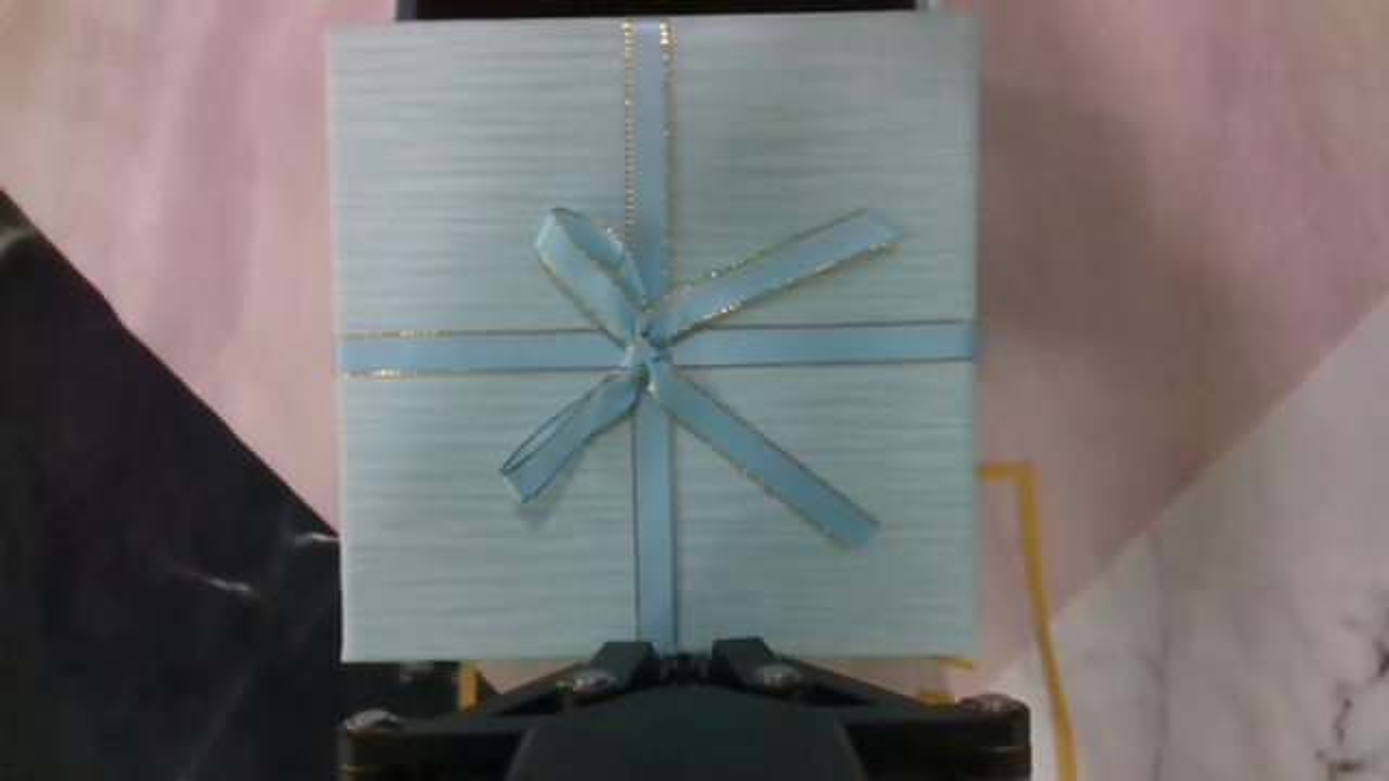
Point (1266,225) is 0.0cm above the table.
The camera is 29.9cm above the table.
